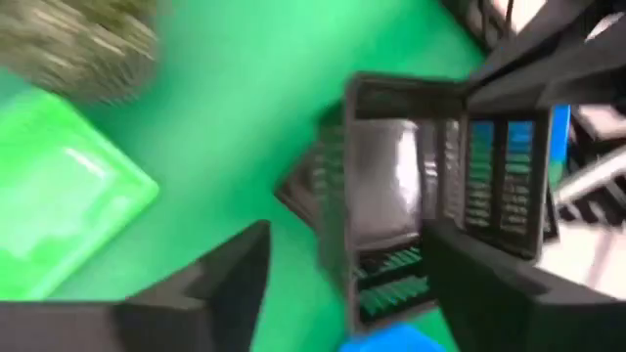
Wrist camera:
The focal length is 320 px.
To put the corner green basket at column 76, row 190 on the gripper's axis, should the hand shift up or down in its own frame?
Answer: Down
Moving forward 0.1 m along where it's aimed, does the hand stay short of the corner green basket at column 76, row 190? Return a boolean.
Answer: True
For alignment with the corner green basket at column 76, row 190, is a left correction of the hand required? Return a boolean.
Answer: True
